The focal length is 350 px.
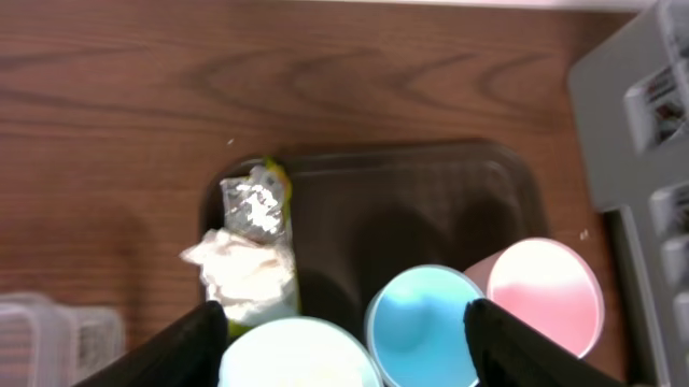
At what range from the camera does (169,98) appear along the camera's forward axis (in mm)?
326

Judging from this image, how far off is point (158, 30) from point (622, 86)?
44.3cm

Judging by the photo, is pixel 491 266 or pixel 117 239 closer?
pixel 491 266

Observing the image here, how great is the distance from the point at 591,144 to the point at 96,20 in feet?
1.653

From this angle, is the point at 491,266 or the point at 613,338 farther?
the point at 613,338

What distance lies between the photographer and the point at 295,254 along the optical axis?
0.966 ft

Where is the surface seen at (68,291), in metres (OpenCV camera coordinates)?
(-0.218, 0.077, 0.271)

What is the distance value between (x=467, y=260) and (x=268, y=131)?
0.215 metres

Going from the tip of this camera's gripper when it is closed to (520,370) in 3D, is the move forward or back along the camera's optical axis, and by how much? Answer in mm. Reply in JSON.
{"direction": "back", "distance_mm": 28}

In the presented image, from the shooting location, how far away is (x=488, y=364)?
0.272 ft

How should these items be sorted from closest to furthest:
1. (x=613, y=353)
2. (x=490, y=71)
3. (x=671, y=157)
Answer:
(x=671, y=157) < (x=613, y=353) < (x=490, y=71)

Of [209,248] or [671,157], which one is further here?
[671,157]

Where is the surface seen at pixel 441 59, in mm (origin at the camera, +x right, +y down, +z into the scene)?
(100, -143, 370)

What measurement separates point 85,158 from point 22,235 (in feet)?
0.251

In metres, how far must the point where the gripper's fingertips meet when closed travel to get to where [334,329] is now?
0.152

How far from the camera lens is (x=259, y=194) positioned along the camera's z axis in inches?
10.09

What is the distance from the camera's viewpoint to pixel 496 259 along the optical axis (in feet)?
0.739

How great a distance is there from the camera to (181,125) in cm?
31.9

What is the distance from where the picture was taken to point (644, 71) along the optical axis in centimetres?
29.6

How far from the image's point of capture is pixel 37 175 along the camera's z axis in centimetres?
29.3

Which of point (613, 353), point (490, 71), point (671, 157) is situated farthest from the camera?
point (490, 71)

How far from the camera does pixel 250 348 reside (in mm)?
242

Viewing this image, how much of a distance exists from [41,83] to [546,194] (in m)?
0.484

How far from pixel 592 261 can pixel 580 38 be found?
25.7 cm

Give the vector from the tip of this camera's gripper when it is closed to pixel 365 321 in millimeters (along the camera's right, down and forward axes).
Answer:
(16, 71, 190)

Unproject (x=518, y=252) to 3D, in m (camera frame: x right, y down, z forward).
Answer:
(0.113, 0.039, 0.231)

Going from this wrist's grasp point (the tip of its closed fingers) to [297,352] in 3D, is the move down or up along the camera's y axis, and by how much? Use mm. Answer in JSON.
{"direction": "down", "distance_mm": 84}
